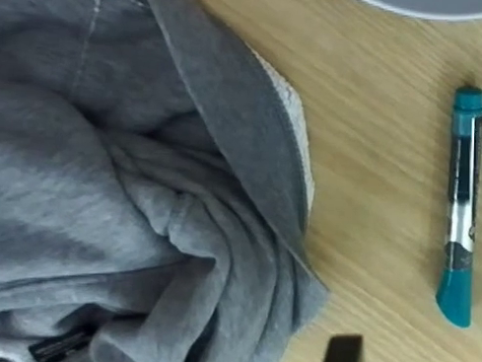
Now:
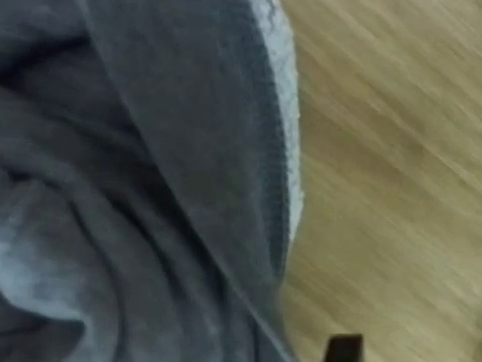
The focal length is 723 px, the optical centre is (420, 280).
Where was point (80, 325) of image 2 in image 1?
[213, 259]
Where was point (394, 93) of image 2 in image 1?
[360, 126]
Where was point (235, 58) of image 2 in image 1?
[272, 120]
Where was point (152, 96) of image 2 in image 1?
[234, 148]
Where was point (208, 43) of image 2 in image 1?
[259, 116]
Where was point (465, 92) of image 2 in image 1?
[399, 123]
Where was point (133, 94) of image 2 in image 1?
[226, 148]
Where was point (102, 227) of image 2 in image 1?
[217, 214]
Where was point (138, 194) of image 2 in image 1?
[230, 194]
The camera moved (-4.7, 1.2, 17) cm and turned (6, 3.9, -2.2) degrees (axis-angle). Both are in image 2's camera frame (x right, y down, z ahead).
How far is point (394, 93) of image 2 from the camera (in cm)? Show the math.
In image 1: (360, 126)
Lens distortion: small
Without the rotation = (360, 126) rotated by (-6, -3.9, 2.2) degrees = (316, 200)
Parallax in y = 200 - 93 = 107 px
Pixels from centre = 200 - 280 = -80 px
Depth = (focal length · move down - pixels from centre · move ahead) / parallax = (723 · 1.2 - (-80) · 17) / 107 = (867.6 - (-1360)) / 107 = 2227.6 / 107 = 20.8 cm
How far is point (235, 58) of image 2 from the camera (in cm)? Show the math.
In image 1: (272, 120)
Lens distortion: small
Without the rotation = (272, 120) rotated by (-6, -3.9, 2.2) degrees = (228, 190)
Parallax in y = 190 - 58 = 132 px
Pixels from centre = 190 - 280 = -90 px
Depth = (focal length · move down - pixels from centre · move ahead) / parallax = (723 · 1.2 - (-90) · 17) / 132 = (867.6 - (-1530)) / 132 = 2397.6 / 132 = 18.2 cm
